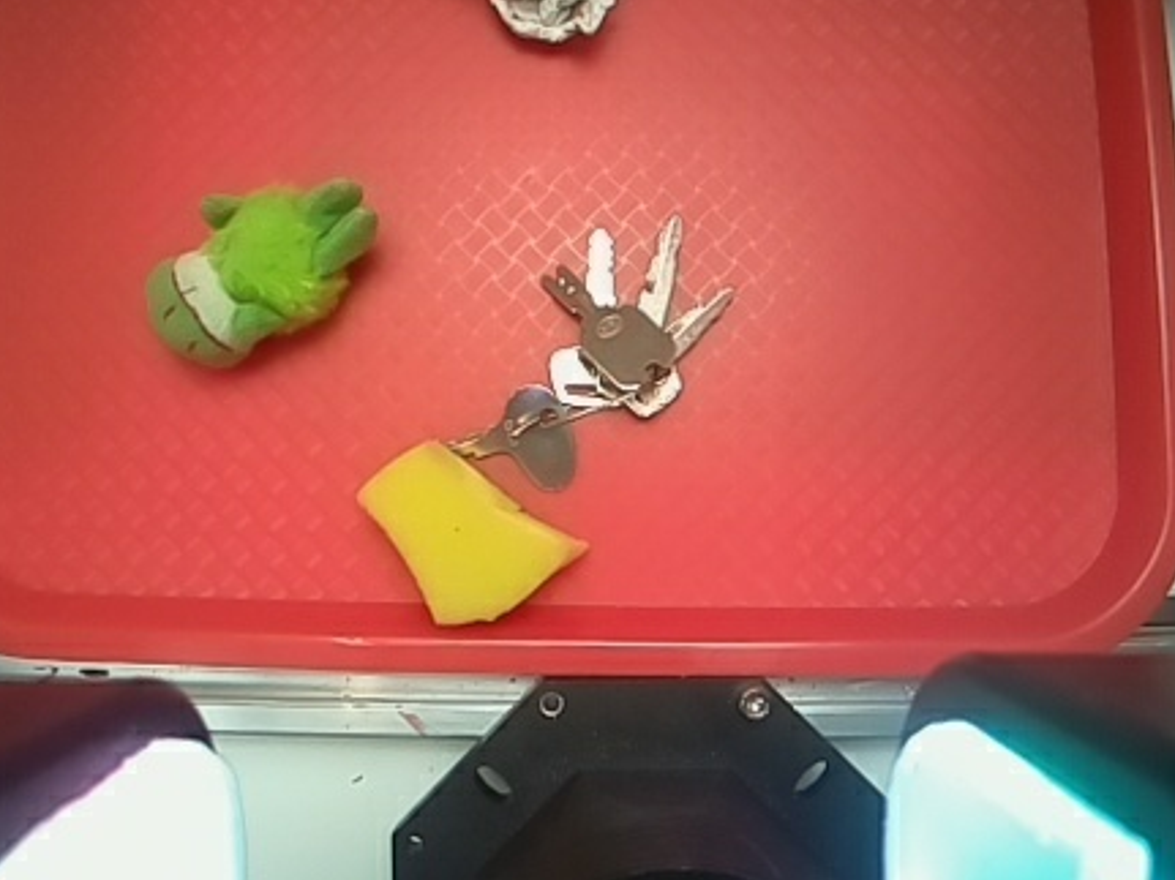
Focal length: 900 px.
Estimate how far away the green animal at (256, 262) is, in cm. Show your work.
Real span ≈ 7.1 cm
Opposite edges: (151, 317), (364, 207)
Span in the image = √((364 - 151)² + (317 - 207)²) = 240 px
Depth = focal length × real span / span in the image = 900 × 7.1 / 240 = 26.6 cm
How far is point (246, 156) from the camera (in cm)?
29.6
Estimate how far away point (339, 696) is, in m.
0.28
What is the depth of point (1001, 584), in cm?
27.9
